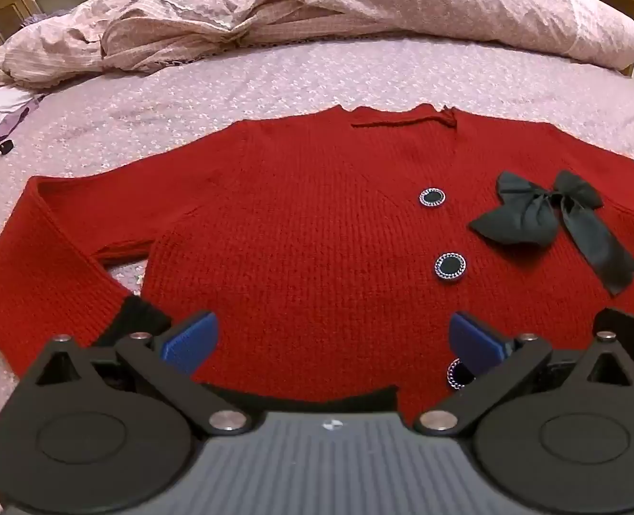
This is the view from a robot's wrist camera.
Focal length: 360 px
Q: What's the distance between point (x=46, y=178) and point (x=63, y=128)?
(A) 17.5 centimeters
(B) 10.5 centimeters
(C) 29.1 centimeters
A: C
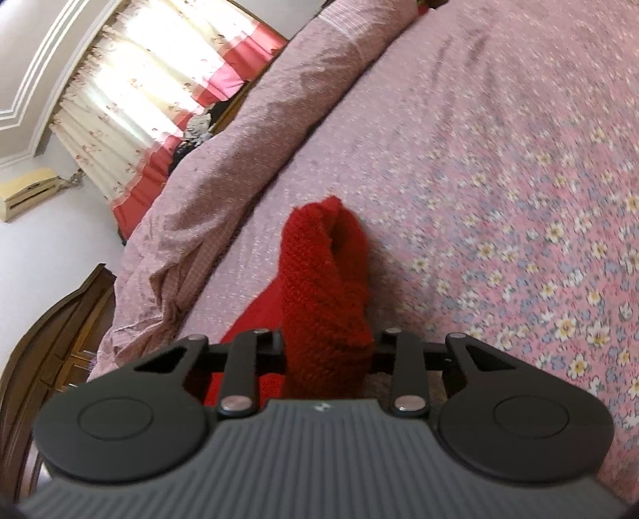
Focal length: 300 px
Q: What's the distance between point (x=287, y=169) and point (x=109, y=193)?
(A) 364.3 centimeters
(B) 516.5 centimeters
(C) 732.2 centimeters
(D) 256.9 centimeters
A: D
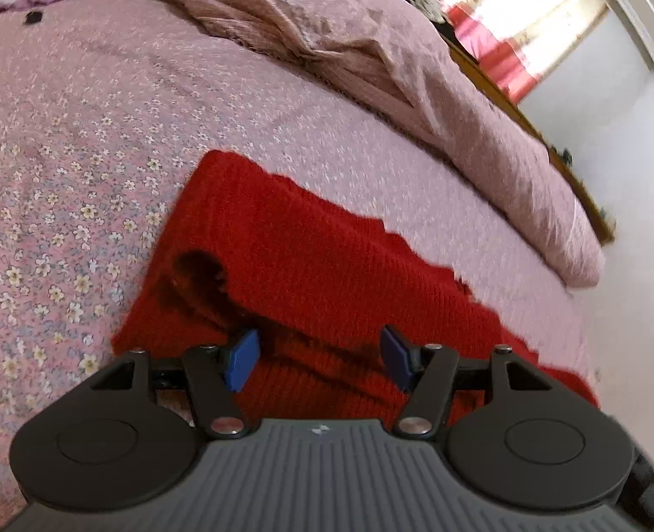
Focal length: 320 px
Q: What's the distance between point (x=356, y=192) and point (x=50, y=252)?
(A) 31.5 centimeters
(B) 67.4 centimeters
A: A
